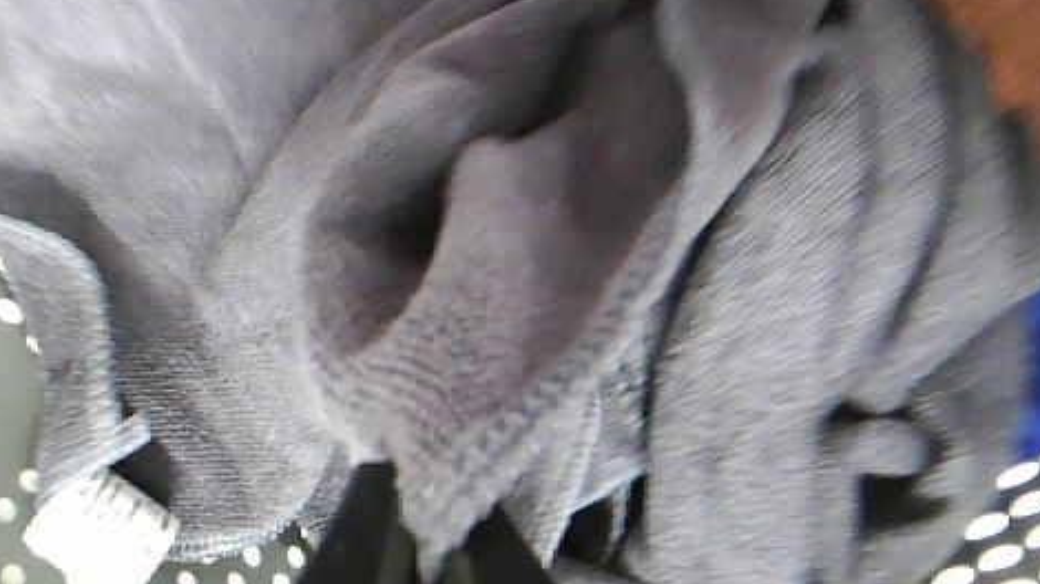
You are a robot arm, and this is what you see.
the small white tag aperture needed (centimetres): 2.5
camera depth of the small white tag (centimetres): 22.0
